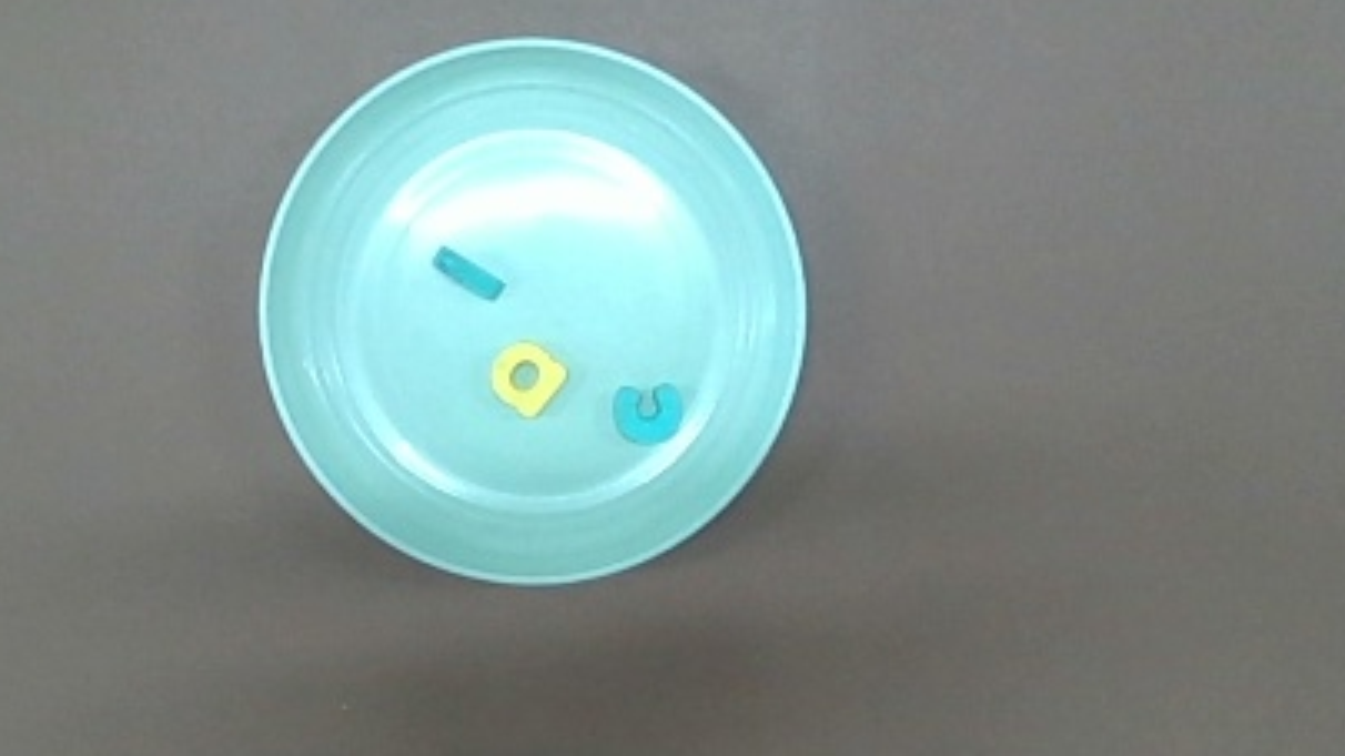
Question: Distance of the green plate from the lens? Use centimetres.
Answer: 48.2cm

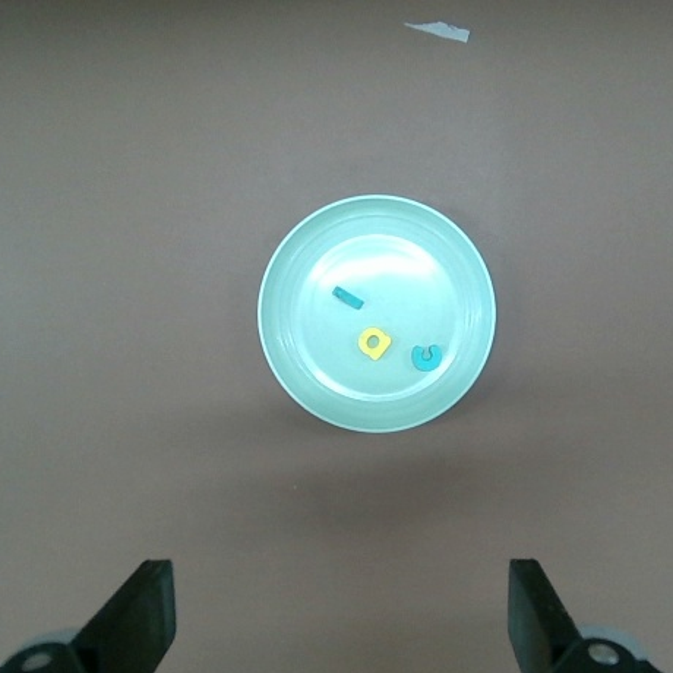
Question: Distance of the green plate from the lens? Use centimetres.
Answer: 49.0cm

